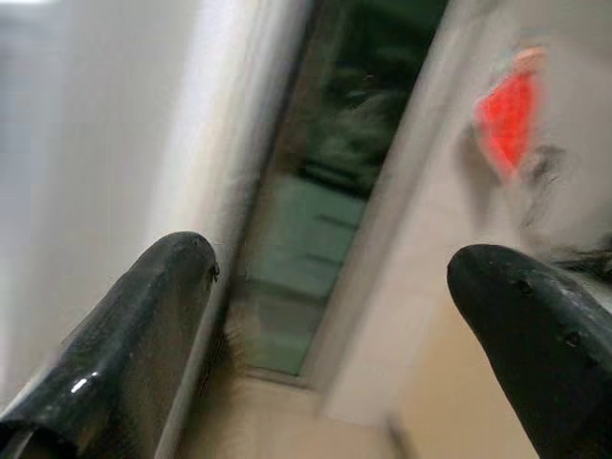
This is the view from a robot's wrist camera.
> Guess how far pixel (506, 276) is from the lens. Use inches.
3.0 inches
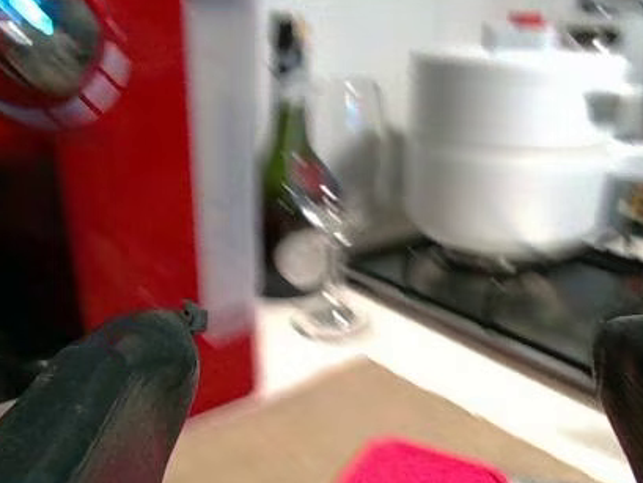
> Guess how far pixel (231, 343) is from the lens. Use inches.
15.4 inches
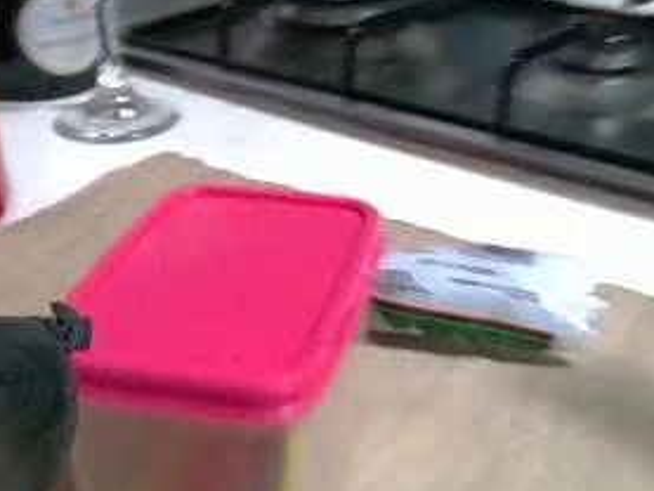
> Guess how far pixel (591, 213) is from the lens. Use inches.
15.8 inches
